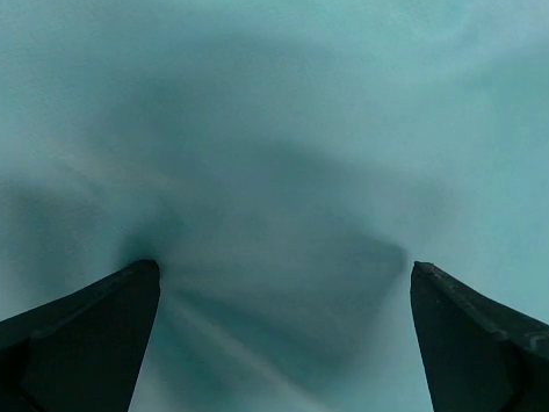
depth of the spot at (178, 171)
Options: 14.1 cm | 22.1 cm | 34.5 cm
14.1 cm
depth of the spot at (67, 345)
Options: 4.6 cm | 9.6 cm | 41.0 cm | 19.8 cm
9.6 cm
depth of the spot at (445, 5)
Options: 29.0 cm | 13.8 cm
13.8 cm
depth of the spot at (346, 78)
Options: 14.0 cm | 6.5 cm
14.0 cm
depth of the spot at (245, 12)
Options: 19.4 cm | 13.0 cm | 8.8 cm
13.0 cm
depth of the spot at (19, 189)
Options: 13.6 cm | 9.6 cm
13.6 cm
